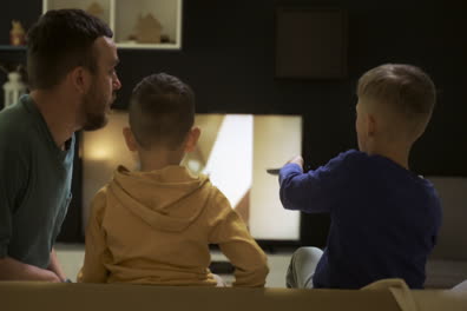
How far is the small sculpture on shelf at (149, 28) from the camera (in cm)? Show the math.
Opposite edges: (149, 13), (148, 43)
Physical size ≈ 21.7 cm
Apparent size = √((149 - 148)² + (43 - 13)²) = 30 px
Focal length ≈ 570 px
Distance = focal length × physical size / apparent size = 570 × 21.7 / 30 = 412.3 cm
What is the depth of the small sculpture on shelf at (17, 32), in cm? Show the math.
Opposite edges: (17, 20), (17, 45)
Physical size ≈ 18.7 cm
Apparent size = 45 - 20 = 25 px
Distance = focal length × physical size / apparent size = 570 × 18.7 / 25 = 426.4 cm
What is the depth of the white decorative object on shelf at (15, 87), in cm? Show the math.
Opposite edges: (12, 71), (15, 103)
Physical size ≈ 23.6 cm
Apparent size = √((15 - 12)² + (103 - 71)²) = 32 px
Distance = focal length × physical size / apparent size = 570 × 23.6 / 32 = 420.4 cm
